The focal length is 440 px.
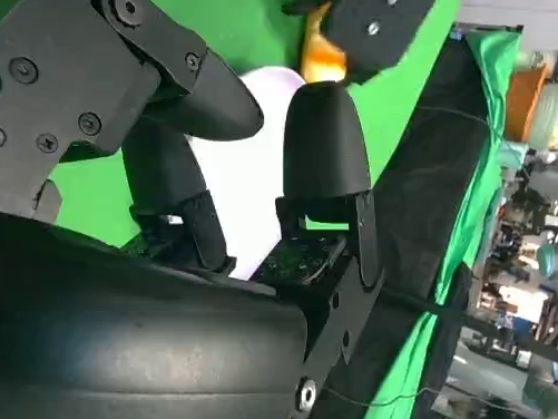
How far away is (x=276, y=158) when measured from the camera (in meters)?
0.406

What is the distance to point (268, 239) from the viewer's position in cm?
43.2

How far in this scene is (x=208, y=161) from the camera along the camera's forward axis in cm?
32.3

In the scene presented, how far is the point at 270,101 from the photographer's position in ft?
1.187

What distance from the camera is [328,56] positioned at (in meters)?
0.383

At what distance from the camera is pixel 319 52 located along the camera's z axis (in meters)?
0.380

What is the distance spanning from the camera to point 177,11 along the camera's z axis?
0.862 ft
